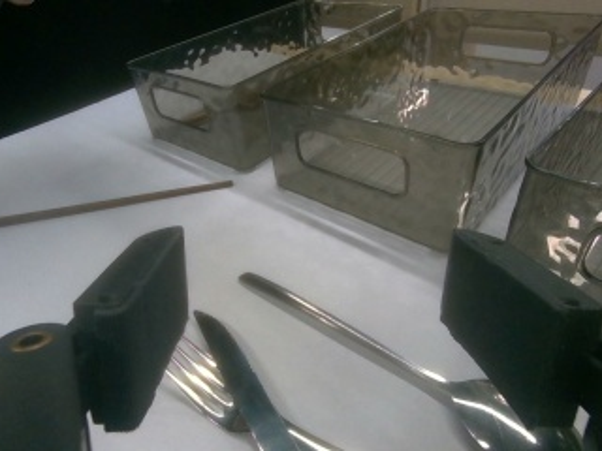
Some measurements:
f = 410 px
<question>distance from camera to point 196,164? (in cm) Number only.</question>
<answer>37</answer>
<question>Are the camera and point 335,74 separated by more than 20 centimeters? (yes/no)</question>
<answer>Yes.</answer>
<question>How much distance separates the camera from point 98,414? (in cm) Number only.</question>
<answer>7</answer>
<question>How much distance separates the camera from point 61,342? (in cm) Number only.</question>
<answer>6</answer>
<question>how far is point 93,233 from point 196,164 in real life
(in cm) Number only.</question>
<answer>11</answer>
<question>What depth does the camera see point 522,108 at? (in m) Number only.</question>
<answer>0.24</answer>
